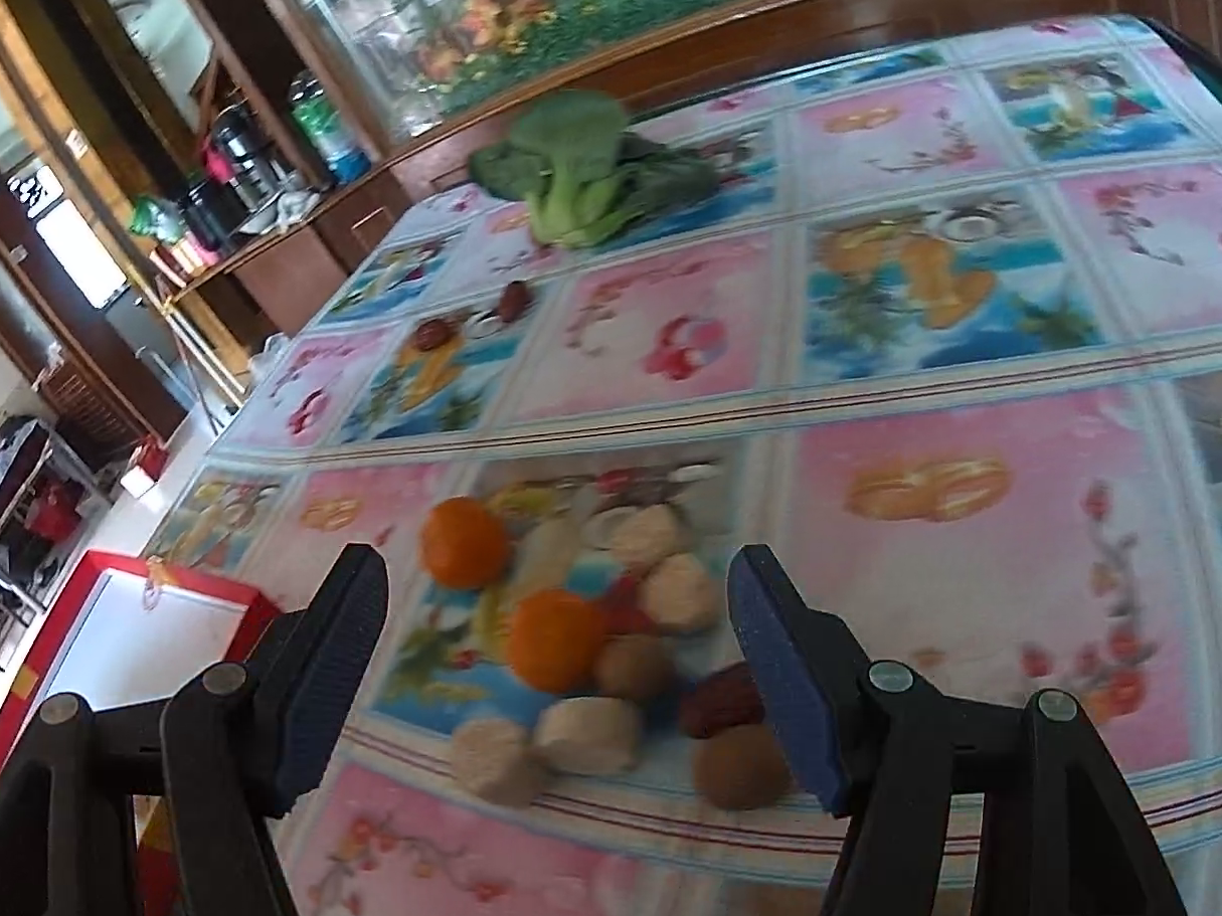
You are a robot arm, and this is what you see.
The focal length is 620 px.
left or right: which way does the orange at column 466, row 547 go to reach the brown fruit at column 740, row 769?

Right

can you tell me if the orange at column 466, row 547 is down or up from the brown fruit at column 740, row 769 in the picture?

Up

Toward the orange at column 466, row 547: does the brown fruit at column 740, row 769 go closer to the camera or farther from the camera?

Farther

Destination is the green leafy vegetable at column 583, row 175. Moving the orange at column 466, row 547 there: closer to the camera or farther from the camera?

Farther

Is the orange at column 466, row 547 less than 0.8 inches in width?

No

